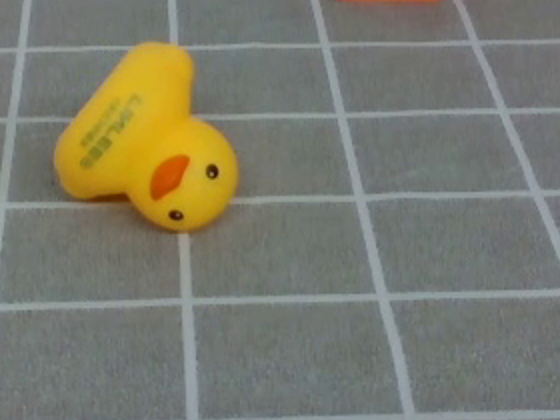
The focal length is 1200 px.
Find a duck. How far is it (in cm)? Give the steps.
Pixel: (137, 145)
Endpoints: (92, 94), (228, 203)
Size in pixels = √((228 - 92)² + (203 - 94)²) = 174 px
True size ≈ 4.4 cm
Distance from the camera = focal length · true size / size in pixels = 1200 · 4.4 / 174 = 30.3 cm
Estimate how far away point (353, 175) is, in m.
0.34
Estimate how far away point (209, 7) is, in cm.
41.4
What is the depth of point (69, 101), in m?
0.37
